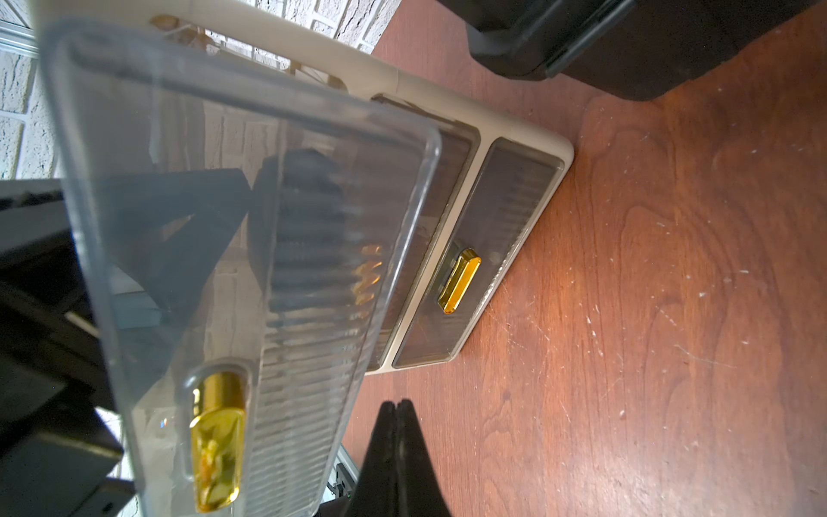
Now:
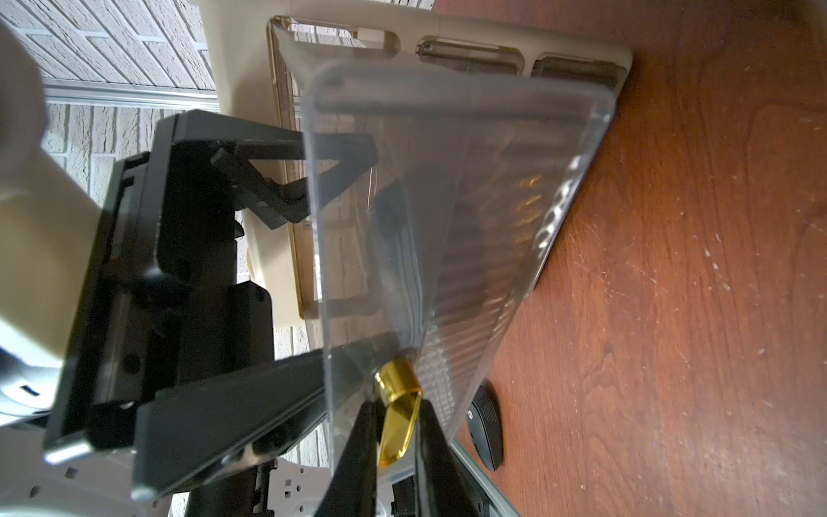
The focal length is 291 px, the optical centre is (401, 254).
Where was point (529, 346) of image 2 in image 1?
[439, 385]
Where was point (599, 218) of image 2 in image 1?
[508, 273]
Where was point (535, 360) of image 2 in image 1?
[443, 400]
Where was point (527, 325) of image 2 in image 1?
[439, 364]
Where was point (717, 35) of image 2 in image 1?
[606, 138]
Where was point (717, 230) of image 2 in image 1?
[596, 302]
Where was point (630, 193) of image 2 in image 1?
[534, 255]
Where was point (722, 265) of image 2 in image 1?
[599, 333]
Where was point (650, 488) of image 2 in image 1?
out of view
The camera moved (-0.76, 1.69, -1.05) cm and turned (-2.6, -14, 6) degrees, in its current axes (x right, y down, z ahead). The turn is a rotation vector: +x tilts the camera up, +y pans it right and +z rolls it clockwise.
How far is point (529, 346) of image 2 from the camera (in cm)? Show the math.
Match in image 1: (439, 385)
Lens distortion: small, but non-square pixels can throw off triangulation
Depth ≈ 30.4 cm
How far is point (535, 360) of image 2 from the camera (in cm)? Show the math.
Match in image 1: (443, 400)
Lens distortion: small, but non-square pixels can throw off triangulation
Depth ≈ 29.6 cm
